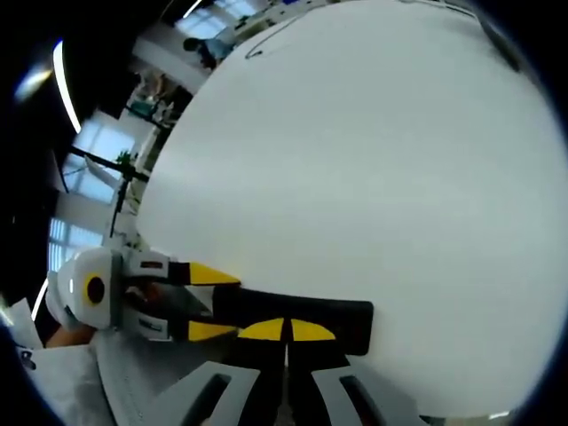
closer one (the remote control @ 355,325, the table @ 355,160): the remote control
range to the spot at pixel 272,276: 158 millimeters
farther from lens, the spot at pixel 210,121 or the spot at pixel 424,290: the spot at pixel 210,121
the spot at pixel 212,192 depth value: 254 millimeters
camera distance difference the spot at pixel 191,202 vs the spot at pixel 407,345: 201 millimeters
